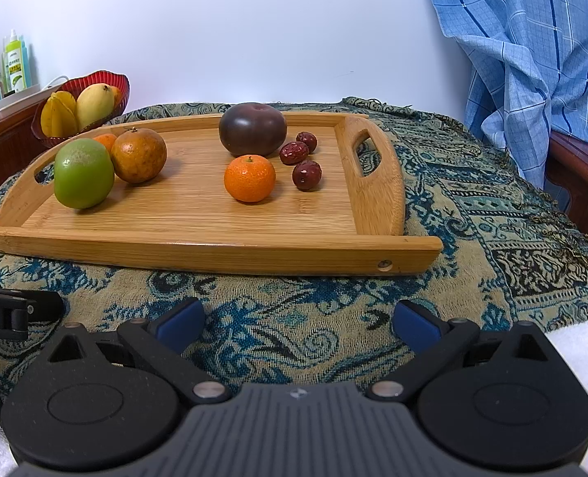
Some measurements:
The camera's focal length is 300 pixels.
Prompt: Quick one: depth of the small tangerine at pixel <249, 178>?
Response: Approximately 8.1 inches.

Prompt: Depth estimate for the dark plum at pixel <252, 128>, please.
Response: Looks like 10.2 inches.

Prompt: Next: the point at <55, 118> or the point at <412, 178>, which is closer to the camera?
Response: Pretty sure it's the point at <412, 178>.

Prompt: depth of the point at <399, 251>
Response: The point at <399, 251> sits about 6.1 inches away.

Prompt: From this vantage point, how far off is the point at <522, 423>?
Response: The point at <522, 423> sits about 1.4 inches away.

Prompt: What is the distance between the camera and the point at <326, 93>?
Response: 25.2 inches or so.

